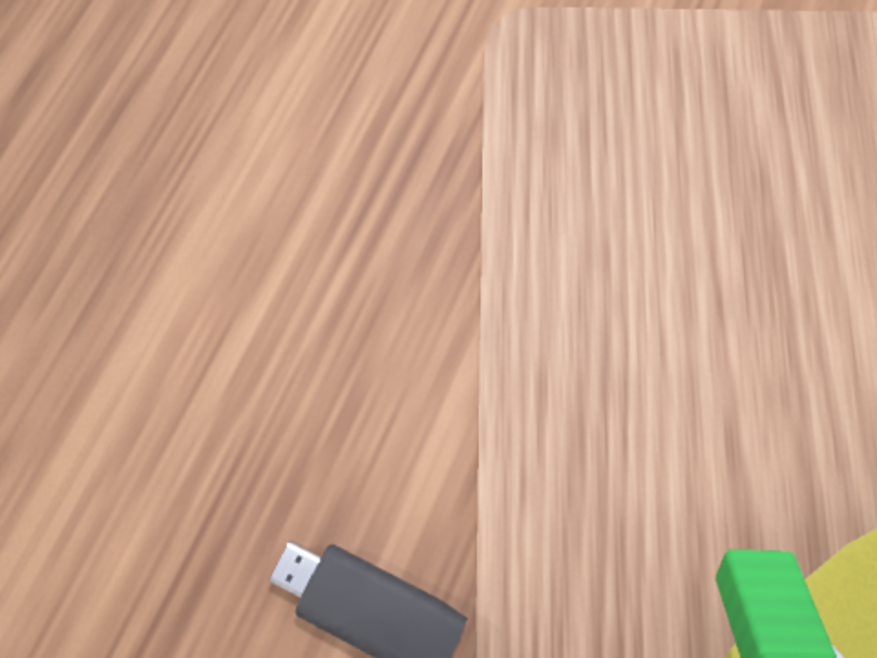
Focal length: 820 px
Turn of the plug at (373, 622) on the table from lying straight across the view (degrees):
26
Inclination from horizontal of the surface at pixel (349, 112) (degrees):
0
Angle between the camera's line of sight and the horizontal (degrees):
73
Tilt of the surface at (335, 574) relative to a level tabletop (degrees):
0
